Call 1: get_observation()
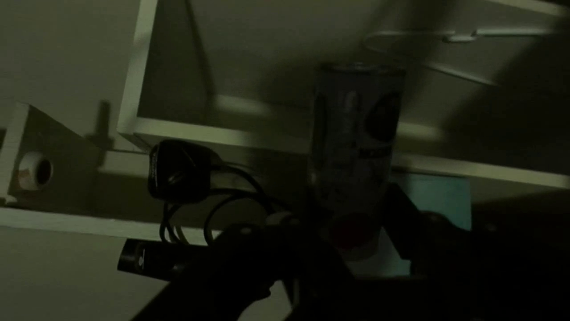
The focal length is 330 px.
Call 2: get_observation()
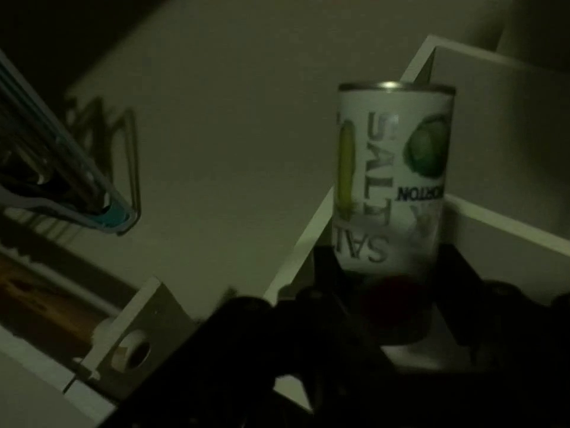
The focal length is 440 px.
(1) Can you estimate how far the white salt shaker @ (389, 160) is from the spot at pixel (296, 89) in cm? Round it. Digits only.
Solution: 83
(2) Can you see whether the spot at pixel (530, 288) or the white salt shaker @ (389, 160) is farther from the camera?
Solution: spot at pixel (530, 288)
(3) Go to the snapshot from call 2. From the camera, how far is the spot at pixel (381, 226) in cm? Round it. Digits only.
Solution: 15
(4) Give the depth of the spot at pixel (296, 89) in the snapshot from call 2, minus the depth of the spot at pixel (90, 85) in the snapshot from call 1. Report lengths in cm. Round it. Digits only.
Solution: 29
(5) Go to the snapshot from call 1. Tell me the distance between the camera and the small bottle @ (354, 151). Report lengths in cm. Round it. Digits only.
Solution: 14
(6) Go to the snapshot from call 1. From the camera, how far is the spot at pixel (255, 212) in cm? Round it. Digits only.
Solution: 59
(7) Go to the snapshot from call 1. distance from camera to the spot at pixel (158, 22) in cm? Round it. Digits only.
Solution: 29
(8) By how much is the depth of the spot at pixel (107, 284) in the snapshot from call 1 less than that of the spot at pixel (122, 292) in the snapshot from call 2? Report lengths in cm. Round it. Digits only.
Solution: 18
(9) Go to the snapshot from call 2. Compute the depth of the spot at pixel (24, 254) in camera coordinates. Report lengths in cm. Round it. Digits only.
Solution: 84
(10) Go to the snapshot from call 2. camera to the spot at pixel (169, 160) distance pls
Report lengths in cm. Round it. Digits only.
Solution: 89
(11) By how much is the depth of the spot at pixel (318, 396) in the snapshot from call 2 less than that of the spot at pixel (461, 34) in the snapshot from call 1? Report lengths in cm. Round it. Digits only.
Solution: 29
